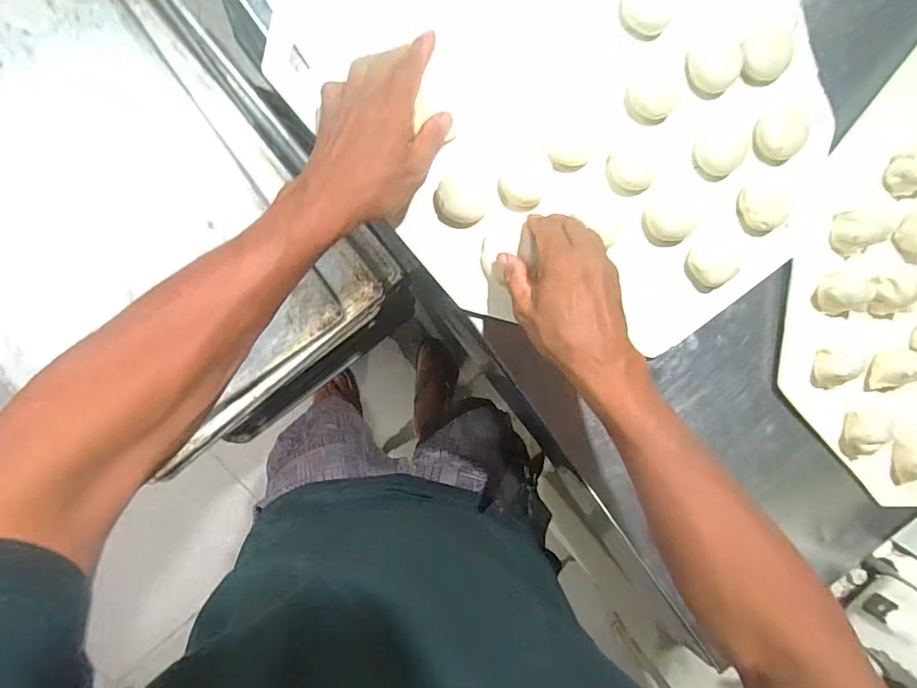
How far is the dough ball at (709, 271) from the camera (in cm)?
44.8
